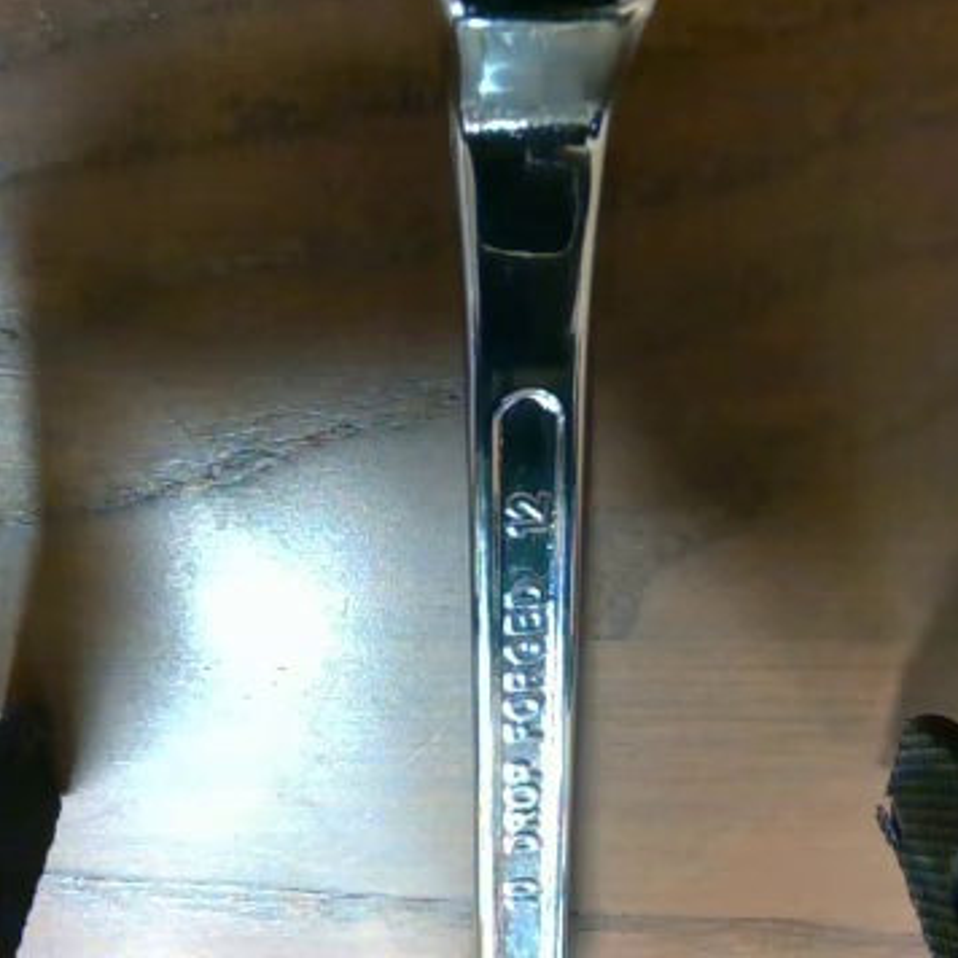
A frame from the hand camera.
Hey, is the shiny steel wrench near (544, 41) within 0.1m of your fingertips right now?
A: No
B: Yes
B
